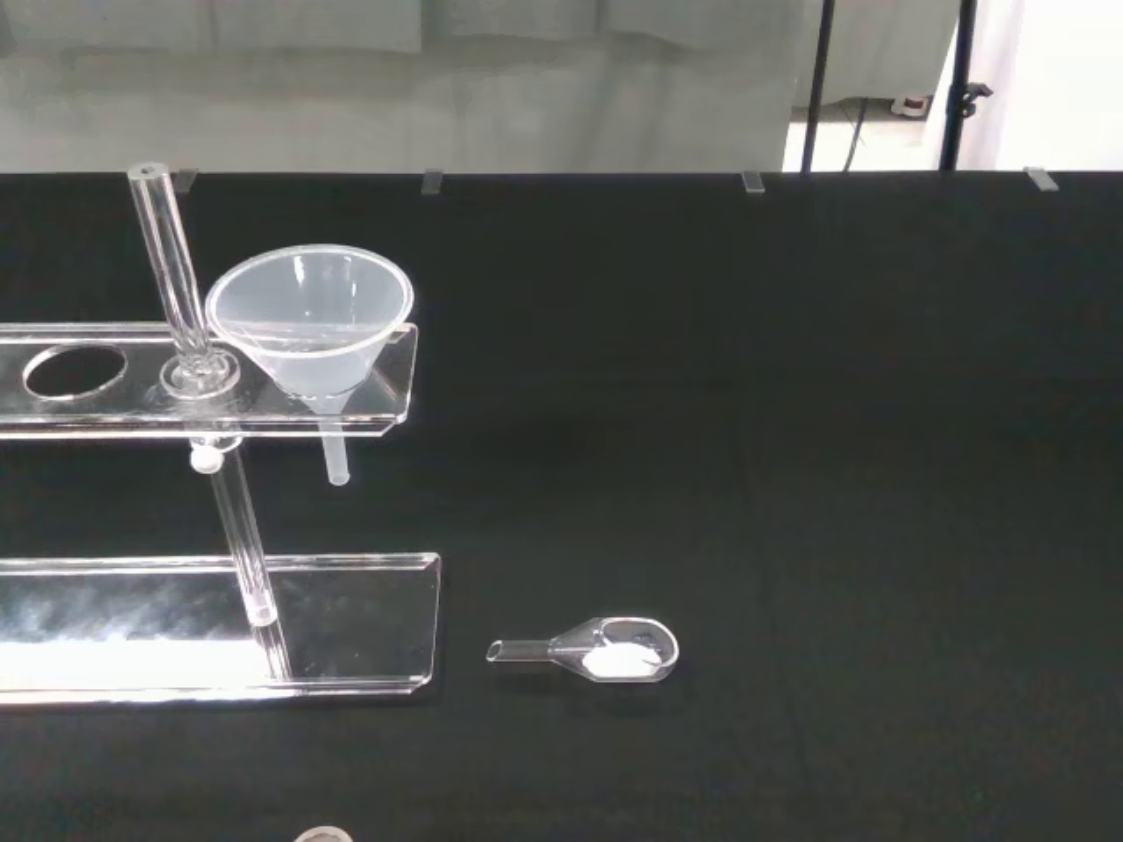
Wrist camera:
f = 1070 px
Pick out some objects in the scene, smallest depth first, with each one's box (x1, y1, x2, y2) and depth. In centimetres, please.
- clear acrylic funnel stand: [0, 163, 440, 705], 49.7 cm
- clear plastic funnel: [205, 246, 414, 484], 50.9 cm
- clear plastic scoop: [486, 617, 679, 682], 60.0 cm
- black metal pole: [939, 0, 977, 172], 127.2 cm

